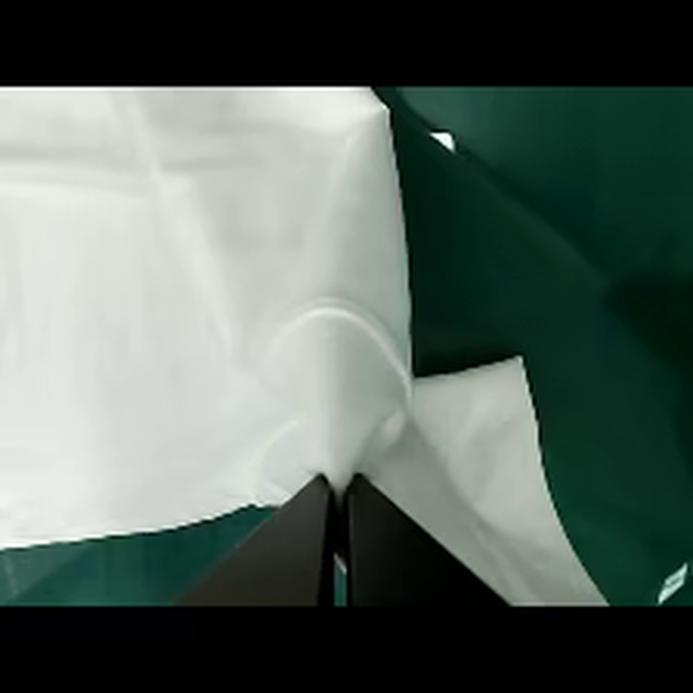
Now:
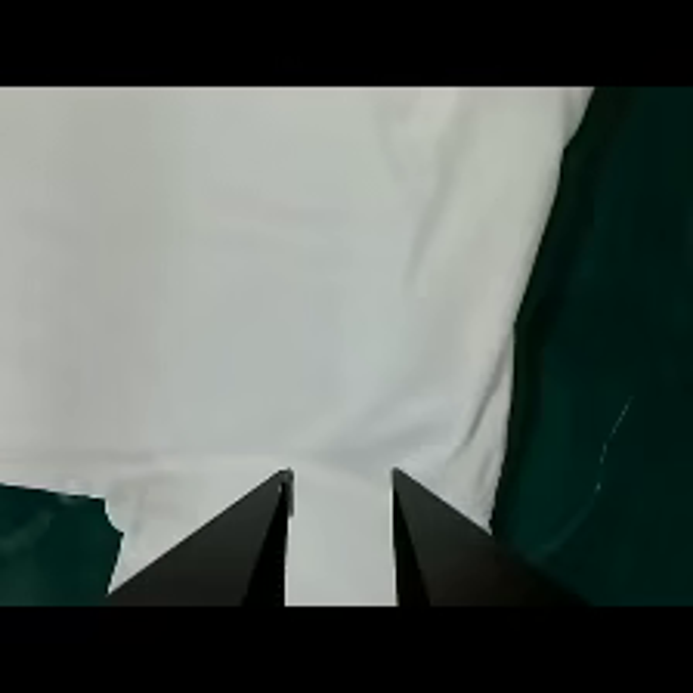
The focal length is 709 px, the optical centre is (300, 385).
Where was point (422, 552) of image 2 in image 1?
on the gripper
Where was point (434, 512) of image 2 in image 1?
on the gripper
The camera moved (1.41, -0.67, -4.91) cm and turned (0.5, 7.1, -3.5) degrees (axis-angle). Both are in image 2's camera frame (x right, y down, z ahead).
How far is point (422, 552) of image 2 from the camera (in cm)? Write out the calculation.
In image 1: it moves with the camera, so can't triangulate
Depth by eye ≈ 12.6 cm
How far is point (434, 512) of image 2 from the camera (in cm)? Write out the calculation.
In image 1: it moves with the camera, so can't triangulate
Depth by eye ≈ 13.8 cm
